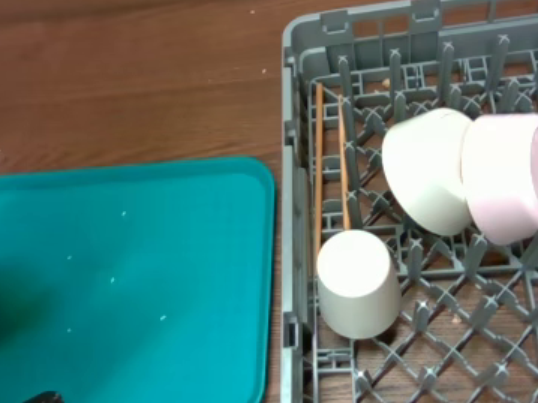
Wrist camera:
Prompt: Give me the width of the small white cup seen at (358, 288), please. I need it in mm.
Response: 62 mm

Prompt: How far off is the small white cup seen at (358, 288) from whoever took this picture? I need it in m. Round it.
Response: 0.36 m

